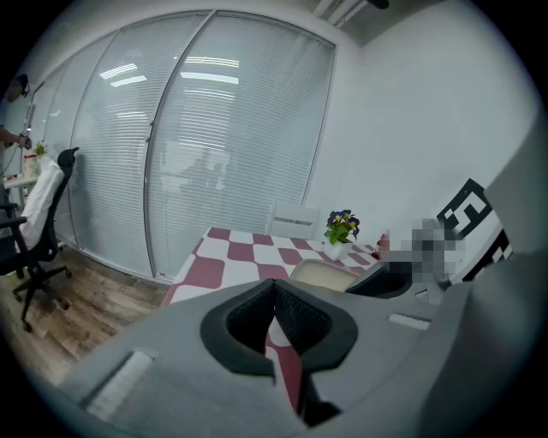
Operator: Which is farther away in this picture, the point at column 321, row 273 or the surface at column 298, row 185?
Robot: the surface at column 298, row 185
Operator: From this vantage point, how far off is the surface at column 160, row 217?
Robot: around 701 mm
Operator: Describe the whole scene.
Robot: A wide-angle view from a gripper looks over a table with a red and white checked cover, with a flowering plant and a pale container on it. Behind the table are glass panels with closed blinds and a plain white wall. On the left, a black office chair stands on a wood-look floor, and a person is partly visible at the edge.
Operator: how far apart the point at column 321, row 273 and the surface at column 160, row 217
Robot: around 975 mm
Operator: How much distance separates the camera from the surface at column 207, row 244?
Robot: around 303 mm
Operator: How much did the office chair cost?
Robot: The photo can't show its price.
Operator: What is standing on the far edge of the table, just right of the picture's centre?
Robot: A potted plant with flowers.
